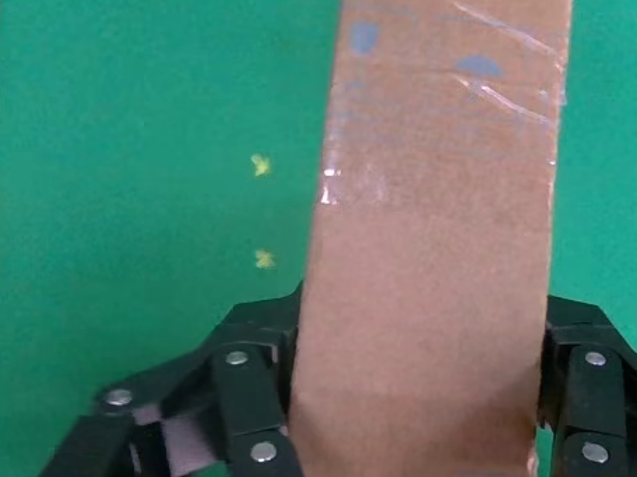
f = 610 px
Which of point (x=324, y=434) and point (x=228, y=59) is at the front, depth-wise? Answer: point (x=324, y=434)
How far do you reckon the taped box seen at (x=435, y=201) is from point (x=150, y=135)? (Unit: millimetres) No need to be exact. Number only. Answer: 300
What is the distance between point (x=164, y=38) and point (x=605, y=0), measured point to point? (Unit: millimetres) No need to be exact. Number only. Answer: 274
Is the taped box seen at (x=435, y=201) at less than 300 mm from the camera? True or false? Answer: true
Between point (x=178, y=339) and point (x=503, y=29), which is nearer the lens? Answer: point (x=503, y=29)
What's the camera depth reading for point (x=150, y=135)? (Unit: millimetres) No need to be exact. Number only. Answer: 393
